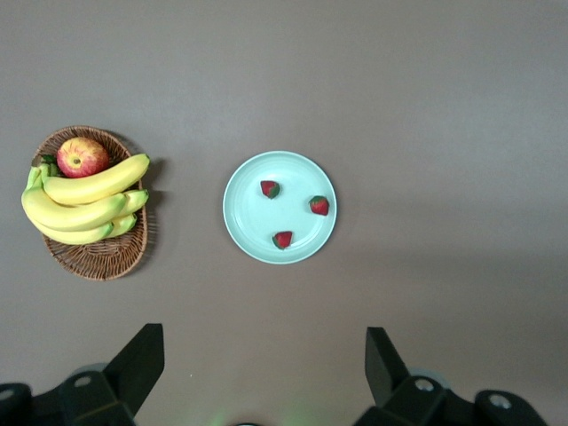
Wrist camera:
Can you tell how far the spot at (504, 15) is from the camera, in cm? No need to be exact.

Approximately 55 centimeters

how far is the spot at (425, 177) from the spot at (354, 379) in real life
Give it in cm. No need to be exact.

Approximately 41 centimeters

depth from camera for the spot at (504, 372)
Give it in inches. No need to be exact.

Approximately 26 inches

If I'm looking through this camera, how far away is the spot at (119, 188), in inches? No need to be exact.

Approximately 22 inches

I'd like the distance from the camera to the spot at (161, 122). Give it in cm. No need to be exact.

Approximately 61 centimeters

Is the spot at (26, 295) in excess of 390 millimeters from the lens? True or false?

True

